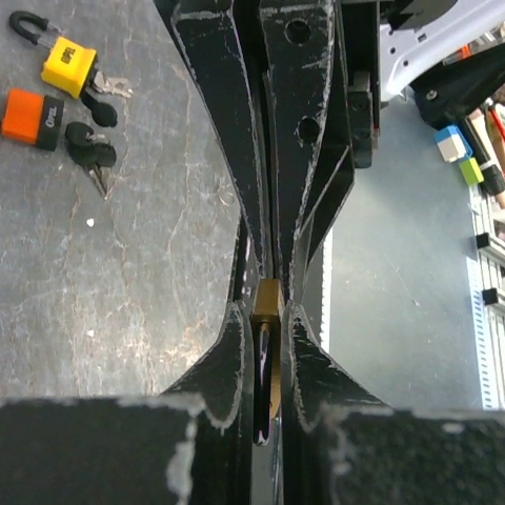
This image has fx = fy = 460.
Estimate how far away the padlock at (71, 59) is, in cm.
42.2
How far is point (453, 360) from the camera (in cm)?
69.7
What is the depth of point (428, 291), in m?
0.711
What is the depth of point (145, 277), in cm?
42.1
